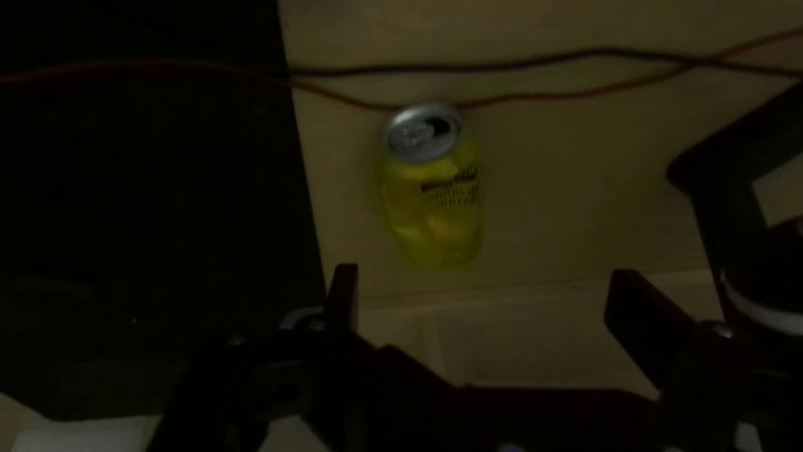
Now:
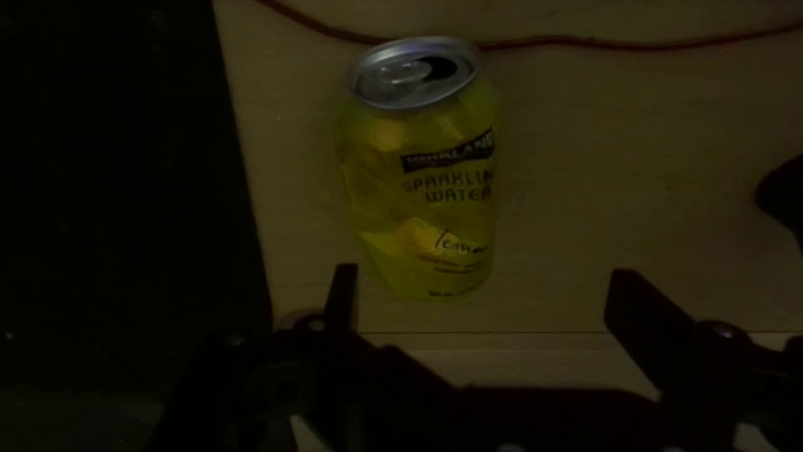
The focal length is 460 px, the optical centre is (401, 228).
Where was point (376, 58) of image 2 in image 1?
[399, 121]
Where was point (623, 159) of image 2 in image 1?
[566, 161]
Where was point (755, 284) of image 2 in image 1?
[680, 236]
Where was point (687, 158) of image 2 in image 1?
[611, 156]
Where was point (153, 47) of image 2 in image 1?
[255, 124]
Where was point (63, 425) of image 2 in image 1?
[161, 387]
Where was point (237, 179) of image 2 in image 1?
[304, 198]
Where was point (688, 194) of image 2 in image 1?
[617, 179]
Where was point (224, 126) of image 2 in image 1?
[298, 166]
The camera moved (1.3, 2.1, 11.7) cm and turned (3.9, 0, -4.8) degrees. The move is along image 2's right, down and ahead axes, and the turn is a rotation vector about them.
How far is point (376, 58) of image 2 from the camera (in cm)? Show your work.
Same point in image 1: (399, 121)
Lens distortion: small
Without the rotation = (399, 121) rotated by (-3.9, 0, 4.8) degrees = (407, 154)
Parallax in y = 154 − 58 = 96 px
Pixels from centre = 154 − 228 = -74 px
Depth = (focal length × move down − pixels from centre × move ahead) ÷ parallax = (460 × 2.1 − (-74) × 11.7) ÷ 96 = (966 − (-865.8)) ÷ 96 = 1831.8 ÷ 96 = 19.1 cm
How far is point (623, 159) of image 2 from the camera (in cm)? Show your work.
Same point in image 1: (566, 161)
Lens distortion: small
Without the rotation = (566, 161) rotated by (-3.9, 0, 4.8) degrees = (569, 207)
Parallax in x = 569 − 623 = -54 px
Pixels from centre = 569 − 401 = 168 px
Depth = (focal length × move right − pixels from centre × move ahead) ÷ parallax = (460 × 1.3 − 168 × 11.7) ÷ (-54) = (598 − 1965.6) ÷ (-54) = -1367.6 ÷ (-54) = 25.3 cm
